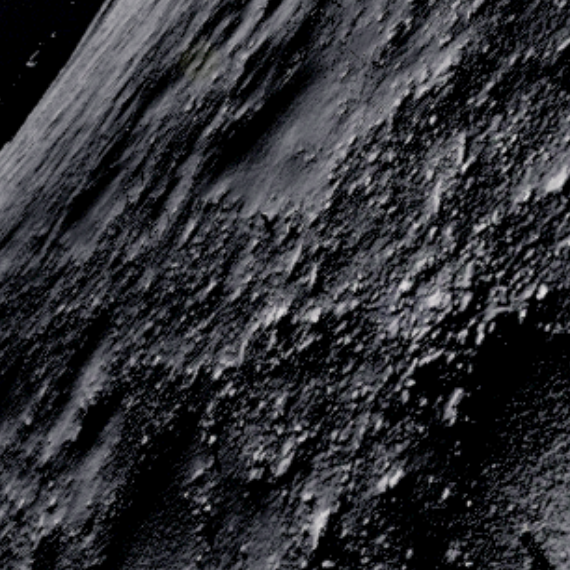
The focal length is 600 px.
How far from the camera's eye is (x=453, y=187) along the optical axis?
8.16ft

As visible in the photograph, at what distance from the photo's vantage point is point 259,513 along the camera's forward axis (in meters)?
2.74

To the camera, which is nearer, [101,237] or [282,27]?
[282,27]

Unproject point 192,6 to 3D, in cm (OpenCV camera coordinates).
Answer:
(-144, -432, 859)

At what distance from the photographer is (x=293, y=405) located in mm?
2820

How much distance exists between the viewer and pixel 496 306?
211cm

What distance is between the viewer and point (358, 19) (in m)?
3.90

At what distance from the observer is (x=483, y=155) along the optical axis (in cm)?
241

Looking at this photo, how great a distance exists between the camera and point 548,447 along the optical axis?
1816mm

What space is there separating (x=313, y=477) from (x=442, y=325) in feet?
2.65

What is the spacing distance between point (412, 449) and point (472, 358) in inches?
14.8

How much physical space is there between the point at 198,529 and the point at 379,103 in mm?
2324

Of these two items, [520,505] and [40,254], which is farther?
[40,254]

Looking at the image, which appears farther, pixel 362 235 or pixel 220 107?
pixel 220 107

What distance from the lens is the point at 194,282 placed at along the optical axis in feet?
13.7

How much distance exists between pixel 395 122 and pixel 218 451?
74.1 inches

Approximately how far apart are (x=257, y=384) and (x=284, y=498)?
599 millimetres

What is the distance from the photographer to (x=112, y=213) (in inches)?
264

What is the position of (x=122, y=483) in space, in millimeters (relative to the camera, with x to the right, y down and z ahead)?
(-964, 1123, 3841)

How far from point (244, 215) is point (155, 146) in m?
3.08

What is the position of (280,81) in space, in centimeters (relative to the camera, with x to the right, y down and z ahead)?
(-4, -163, 453)

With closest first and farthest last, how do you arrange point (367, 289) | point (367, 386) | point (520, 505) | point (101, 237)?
point (520, 505)
point (367, 386)
point (367, 289)
point (101, 237)

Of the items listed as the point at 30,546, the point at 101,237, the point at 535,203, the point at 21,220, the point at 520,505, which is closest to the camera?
the point at 520,505
